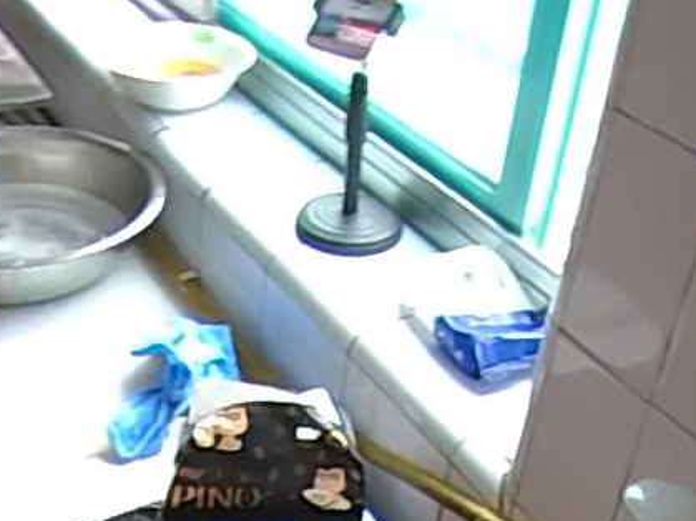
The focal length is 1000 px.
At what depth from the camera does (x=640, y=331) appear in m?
0.592

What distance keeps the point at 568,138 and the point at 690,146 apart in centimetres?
41.3

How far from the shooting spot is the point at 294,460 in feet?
2.640

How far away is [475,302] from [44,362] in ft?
1.438

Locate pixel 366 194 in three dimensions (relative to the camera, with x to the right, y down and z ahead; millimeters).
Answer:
(20, -72, 1090)

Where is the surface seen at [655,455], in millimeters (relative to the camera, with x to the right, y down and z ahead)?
(185, 117, 605)

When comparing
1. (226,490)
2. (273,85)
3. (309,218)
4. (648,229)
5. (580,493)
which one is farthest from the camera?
(273,85)

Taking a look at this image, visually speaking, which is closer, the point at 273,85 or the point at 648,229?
the point at 648,229

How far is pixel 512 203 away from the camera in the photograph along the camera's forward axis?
3.092 ft

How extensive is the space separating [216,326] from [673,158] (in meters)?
0.596

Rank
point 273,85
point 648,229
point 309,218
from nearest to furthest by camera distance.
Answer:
point 648,229
point 309,218
point 273,85

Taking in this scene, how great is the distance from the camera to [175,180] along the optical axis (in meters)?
1.151

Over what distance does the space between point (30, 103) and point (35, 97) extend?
0.069ft

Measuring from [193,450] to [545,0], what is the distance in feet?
1.595

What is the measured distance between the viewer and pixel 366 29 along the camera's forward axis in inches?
36.76

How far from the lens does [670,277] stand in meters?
0.566

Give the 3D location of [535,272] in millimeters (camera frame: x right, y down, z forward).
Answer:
(177, 12, 942)

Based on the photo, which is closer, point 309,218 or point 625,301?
point 625,301

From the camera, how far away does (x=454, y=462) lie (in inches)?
30.88

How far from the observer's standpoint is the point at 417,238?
1.039 meters

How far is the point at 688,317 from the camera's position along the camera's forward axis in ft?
1.846

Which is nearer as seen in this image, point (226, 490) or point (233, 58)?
point (226, 490)

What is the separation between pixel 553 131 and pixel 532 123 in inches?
0.91
